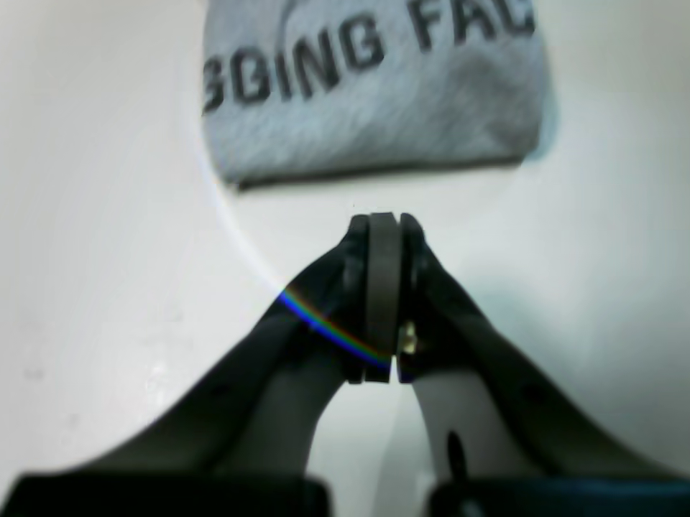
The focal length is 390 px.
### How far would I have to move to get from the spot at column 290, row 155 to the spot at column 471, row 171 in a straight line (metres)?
0.107

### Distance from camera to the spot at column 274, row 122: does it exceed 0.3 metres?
no

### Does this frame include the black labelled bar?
no

